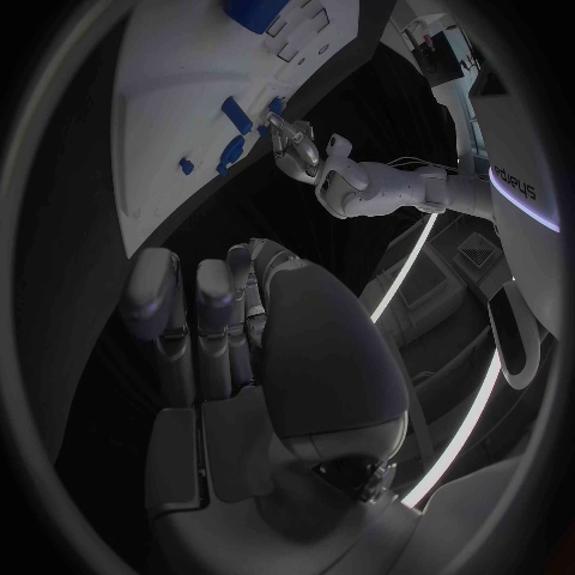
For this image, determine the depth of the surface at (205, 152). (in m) 0.17
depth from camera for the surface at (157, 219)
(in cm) 20
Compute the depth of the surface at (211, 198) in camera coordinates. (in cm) 42
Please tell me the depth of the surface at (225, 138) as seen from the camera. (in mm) 216
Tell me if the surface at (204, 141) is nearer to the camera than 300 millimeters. yes
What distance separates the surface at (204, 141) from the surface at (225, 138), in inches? 4
